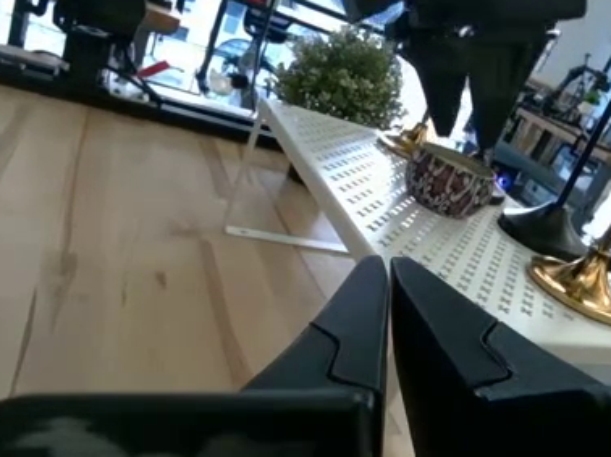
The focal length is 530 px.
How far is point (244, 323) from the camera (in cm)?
39.3
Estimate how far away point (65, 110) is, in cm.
61.4
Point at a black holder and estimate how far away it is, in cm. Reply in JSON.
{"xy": [539, 225], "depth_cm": 37.0}
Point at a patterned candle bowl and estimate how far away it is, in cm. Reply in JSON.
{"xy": [450, 181], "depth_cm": 34.5}
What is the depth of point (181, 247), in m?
0.452
